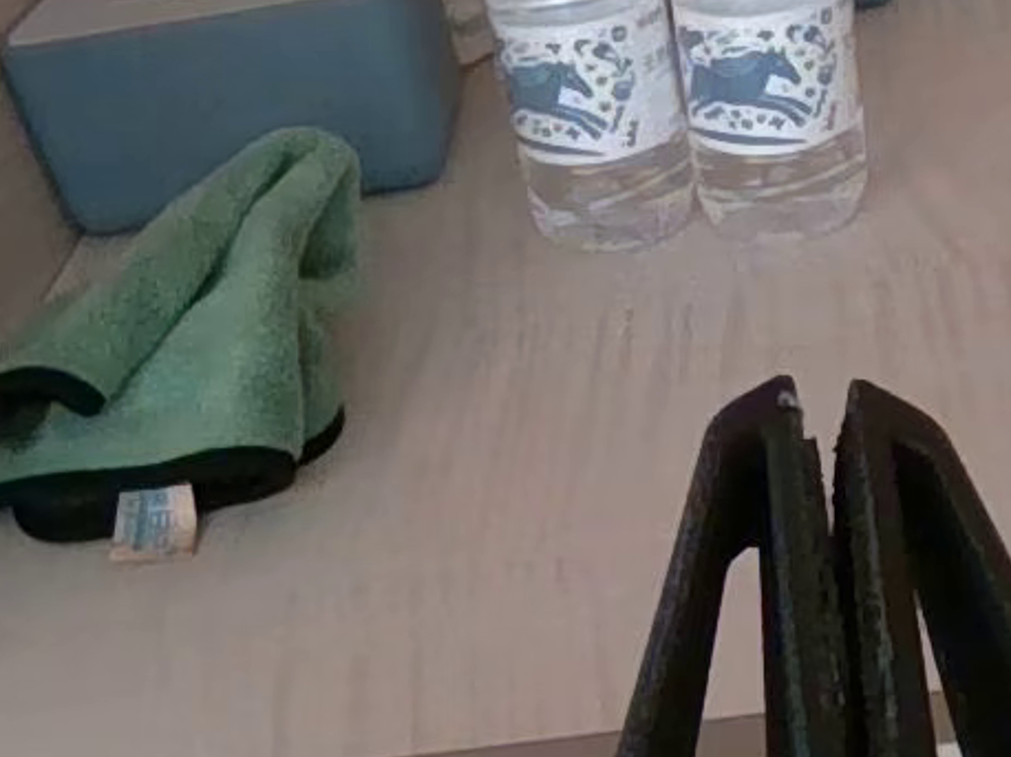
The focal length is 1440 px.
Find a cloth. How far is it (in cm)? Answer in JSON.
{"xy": [162, 380], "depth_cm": 44.0}
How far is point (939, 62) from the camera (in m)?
0.639
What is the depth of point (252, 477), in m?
0.449
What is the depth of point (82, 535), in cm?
45.1
